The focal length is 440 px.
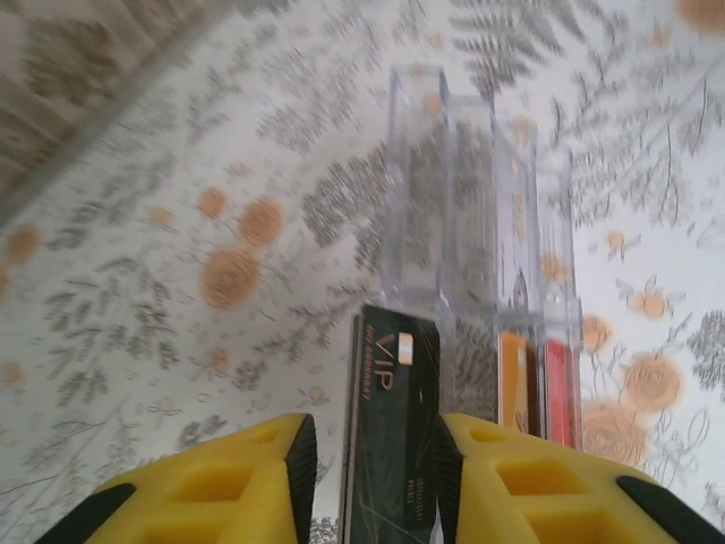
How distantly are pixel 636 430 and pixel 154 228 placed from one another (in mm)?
319

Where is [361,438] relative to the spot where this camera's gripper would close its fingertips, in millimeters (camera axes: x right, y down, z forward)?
(-3, 20, 52)

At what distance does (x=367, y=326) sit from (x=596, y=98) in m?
0.239

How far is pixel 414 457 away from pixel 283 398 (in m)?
0.125

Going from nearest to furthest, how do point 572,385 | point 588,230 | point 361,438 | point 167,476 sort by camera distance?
1. point 167,476
2. point 361,438
3. point 572,385
4. point 588,230

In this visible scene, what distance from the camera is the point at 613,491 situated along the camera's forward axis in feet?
0.197

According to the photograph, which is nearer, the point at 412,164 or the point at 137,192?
the point at 412,164

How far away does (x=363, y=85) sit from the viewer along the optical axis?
309 millimetres

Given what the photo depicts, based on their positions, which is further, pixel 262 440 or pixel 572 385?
pixel 572 385

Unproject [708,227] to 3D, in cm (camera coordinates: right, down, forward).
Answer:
(20.0, -2.7, 25.6)

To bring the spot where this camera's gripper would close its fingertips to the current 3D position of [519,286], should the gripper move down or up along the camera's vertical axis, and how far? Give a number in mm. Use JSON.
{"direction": "up", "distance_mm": 28}

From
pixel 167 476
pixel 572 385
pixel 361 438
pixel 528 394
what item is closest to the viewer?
pixel 167 476

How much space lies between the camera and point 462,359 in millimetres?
254

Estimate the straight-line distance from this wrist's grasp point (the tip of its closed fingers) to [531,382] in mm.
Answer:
131

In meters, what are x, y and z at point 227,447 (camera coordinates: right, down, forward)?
(-0.024, 0.030, 0.075)

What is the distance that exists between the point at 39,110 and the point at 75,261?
0.388ft

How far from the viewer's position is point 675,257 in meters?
0.254

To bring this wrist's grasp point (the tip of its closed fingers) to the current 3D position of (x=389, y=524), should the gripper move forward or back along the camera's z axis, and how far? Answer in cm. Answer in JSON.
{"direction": "forward", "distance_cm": 4.8}

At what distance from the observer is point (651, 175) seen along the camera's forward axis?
0.267m

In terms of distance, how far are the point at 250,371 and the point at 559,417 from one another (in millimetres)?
173

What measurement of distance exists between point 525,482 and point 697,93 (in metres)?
0.313

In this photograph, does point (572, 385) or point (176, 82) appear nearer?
point (572, 385)

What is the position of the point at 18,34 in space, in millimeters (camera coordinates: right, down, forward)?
(-224, -153, 282)

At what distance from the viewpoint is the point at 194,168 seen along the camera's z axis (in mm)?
309

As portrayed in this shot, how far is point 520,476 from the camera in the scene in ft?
0.233

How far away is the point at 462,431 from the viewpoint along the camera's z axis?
3.14 inches

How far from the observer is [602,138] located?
0.909 feet
